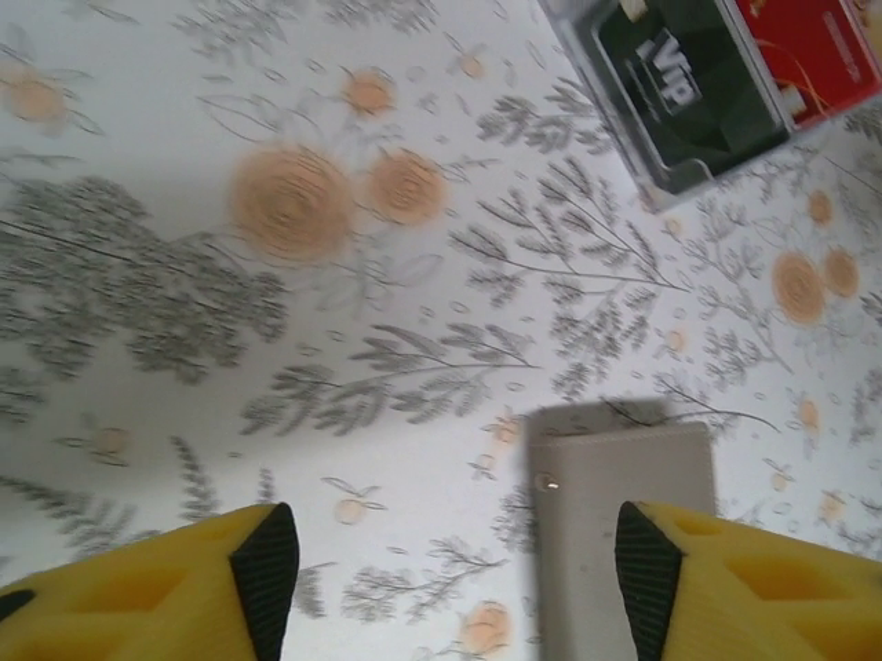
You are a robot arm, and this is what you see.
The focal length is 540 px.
Along the approach direction, how far must the gripper still advance to reach the card holder at pixel 593,565? Answer in centimeters. No need to be exact. Reply in plain English.
That'd be 7 centimetres.
How big is the sideways gap from the hand to the box at pixel 689,172, and which way? Answer in centimeters. No need to be exact. Reply in plain English.
That's 10 centimetres right.
How should I move, left or right, to get my gripper in line with the card holder at pixel 593,565? Reply in plain English.
Hmm, right.
the move, not forward, that aims the claw at the red card at pixel 813,42? Answer in centimeters. No need to be exact. Reply in plain English.
14 centimetres right and 8 centimetres up should do it.
The box at pixel 689,172: still ahead of the fingertips after they advance 8.2 centimetres in the direction they face?
Yes.
hmm, the black card at pixel 682,76... left of my hand or right? Reply in plain English.
Right!
Along the gripper's axis, how far is the red card at pixel 813,42 ahead of the jaws? Answer in centimeters. No need to be exact. Reply in plain English.
The red card at pixel 813,42: 16 centimetres.
How far should I advance the hand so its fingertips are level with the black card at pixel 682,76? Answer in centimeters. No need to be exact. Reply in plain English.
17 centimetres.
